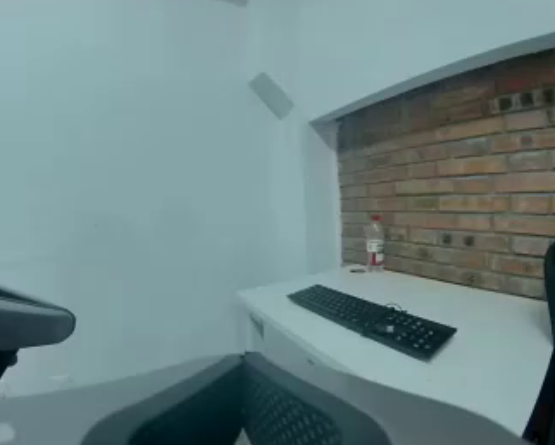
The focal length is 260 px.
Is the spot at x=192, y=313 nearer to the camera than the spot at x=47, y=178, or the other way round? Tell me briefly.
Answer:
Pretty sure it's the spot at x=47, y=178.
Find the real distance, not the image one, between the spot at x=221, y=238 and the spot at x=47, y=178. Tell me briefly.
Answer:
It's about 0.727 m.
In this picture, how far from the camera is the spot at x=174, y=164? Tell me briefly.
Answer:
It's roughly 0.979 m from the lens.
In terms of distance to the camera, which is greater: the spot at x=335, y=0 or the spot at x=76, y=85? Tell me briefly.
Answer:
The spot at x=335, y=0 is the farther one.
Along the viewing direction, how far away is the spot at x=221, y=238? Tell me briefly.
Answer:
Approximately 1.086 m.
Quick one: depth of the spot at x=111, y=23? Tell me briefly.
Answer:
Maybe 0.808 m.
